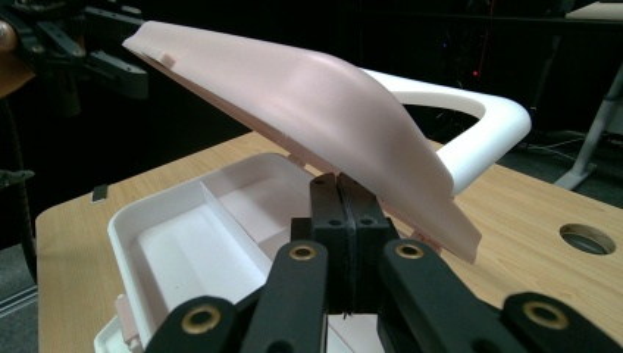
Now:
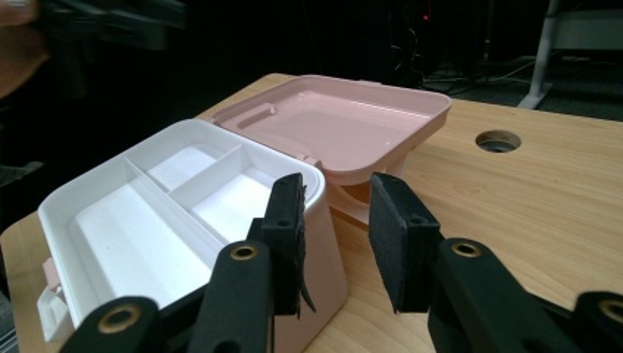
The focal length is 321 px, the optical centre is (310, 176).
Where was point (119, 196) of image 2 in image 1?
[187, 222]
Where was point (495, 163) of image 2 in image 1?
[587, 266]
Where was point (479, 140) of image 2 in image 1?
[562, 231]
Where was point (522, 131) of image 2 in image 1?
[614, 233]
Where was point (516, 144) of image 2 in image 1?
[606, 247]
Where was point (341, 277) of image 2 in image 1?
out of view
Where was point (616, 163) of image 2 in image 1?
out of view
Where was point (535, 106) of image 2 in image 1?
[578, 185]
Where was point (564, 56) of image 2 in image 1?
[613, 140]
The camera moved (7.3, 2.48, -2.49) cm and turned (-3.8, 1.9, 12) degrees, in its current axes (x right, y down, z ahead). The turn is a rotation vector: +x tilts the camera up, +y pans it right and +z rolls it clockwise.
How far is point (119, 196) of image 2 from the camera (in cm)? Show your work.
Match in image 1: (187, 222)
Lens distortion: small
Without the rotation = (187, 222) rotated by (3.8, -1.9, -12) degrees = (186, 227)
Parallax in x = 186 - 119 = 67 px
Pixels from centre = 186 - 310 = -124 px
Depth = (focal length × move right - pixels from centre × move ahead) / parallax = (321 × 7.3 - (-124) × (-2.49)) / 67 = (2343.3 - 308.76) / 67 = 2034.54 / 67 = 30.4 cm
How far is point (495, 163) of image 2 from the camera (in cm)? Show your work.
Match in image 1: (587, 266)
Lens distortion: small
Without the rotation = (587, 266) rotated by (3.8, -1.9, -12) degrees = (576, 186)
Parallax in x = 576 - 495 = 81 px
Pixels from centre = 576 - 310 = 266 px
Depth = (focal length × move right - pixels from centre × move ahead) / parallax = (321 × 7.3 - 266 × (-2.49)) / 81 = (2343.3 - (-662.34)) / 81 = 3005.64 / 81 = 37.1 cm
